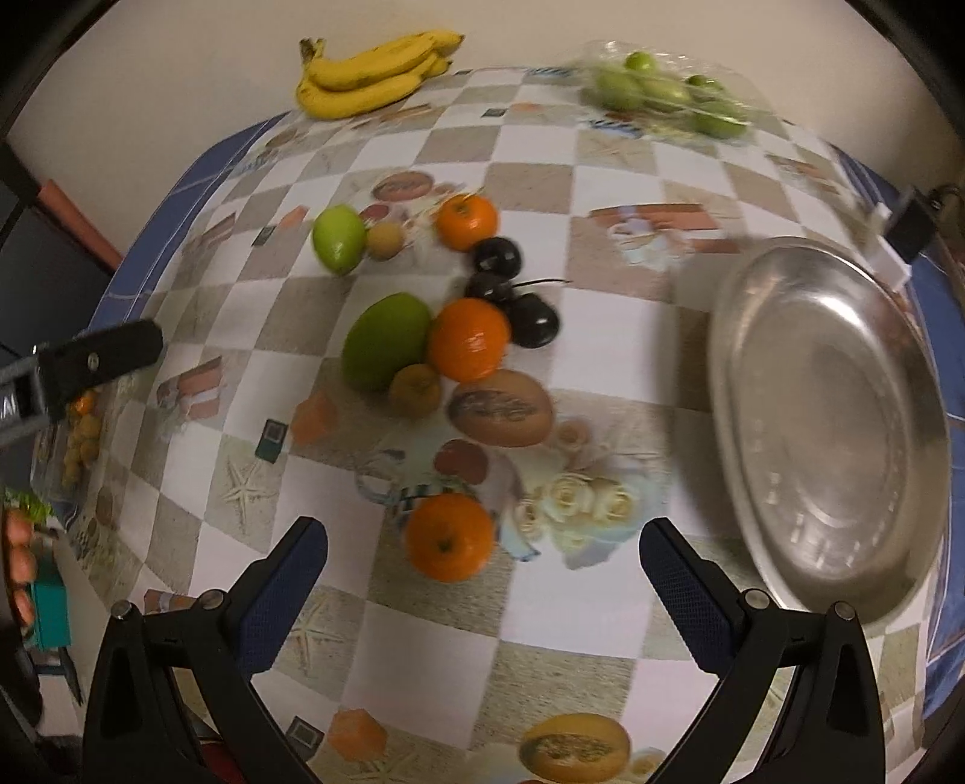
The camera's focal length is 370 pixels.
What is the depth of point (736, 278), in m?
0.146
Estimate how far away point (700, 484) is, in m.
0.152
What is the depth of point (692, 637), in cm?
6.7
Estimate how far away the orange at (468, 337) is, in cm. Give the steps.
Physical size ≈ 3.9 cm
Opposite edges: (453, 379), (482, 299)
Size in the image = √((482 - 453)² + (379 - 299)²) = 85 px
Distance = focal length · physical size / size in the image = 370 · 3.9 / 85 = 17.0 cm
